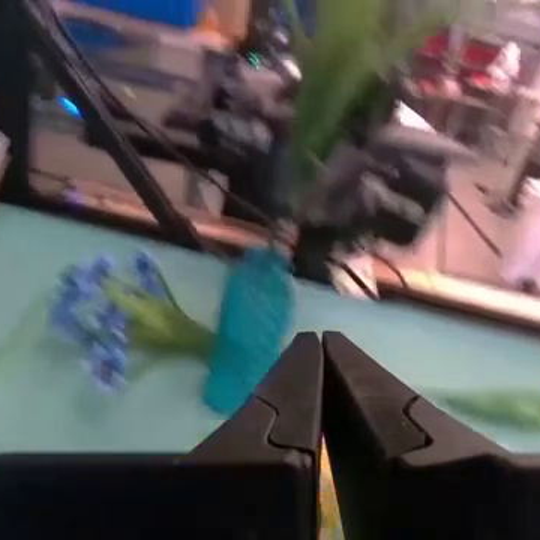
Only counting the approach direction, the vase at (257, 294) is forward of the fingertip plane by 22 cm.
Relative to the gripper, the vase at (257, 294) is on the left.
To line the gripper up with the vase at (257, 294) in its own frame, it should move 2 cm to the left and 8 cm down.
